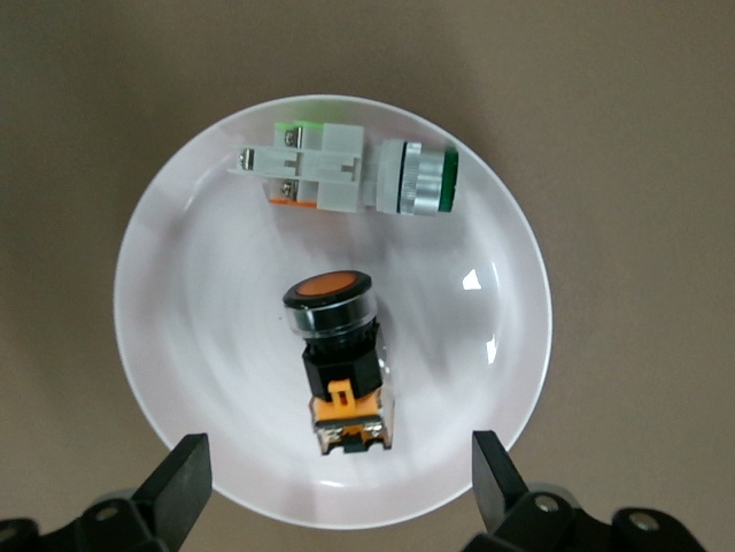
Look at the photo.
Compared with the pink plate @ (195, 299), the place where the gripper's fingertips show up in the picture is lower.
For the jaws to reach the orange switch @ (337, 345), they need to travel 1 mm to the left, 35 mm up and 4 mm forward.
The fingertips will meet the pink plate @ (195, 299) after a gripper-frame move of 70 mm to the left, 44 mm up and 48 mm forward.
